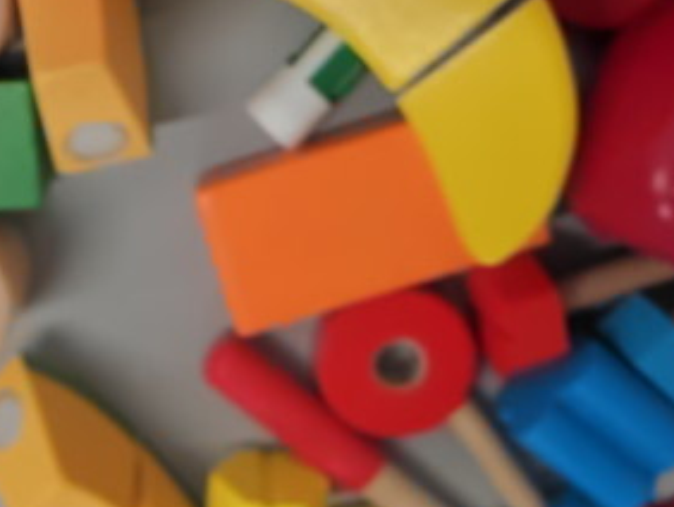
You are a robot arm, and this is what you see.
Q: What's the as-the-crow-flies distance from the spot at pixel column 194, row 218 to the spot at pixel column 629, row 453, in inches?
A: ~5.5 inches
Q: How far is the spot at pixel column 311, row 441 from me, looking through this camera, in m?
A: ~0.358 metres
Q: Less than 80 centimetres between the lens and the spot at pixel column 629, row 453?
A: yes
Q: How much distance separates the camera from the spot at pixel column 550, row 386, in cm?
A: ~34.9 centimetres
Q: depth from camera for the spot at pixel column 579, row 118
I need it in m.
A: ~0.329 metres
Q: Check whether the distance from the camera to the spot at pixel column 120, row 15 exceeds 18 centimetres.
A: yes
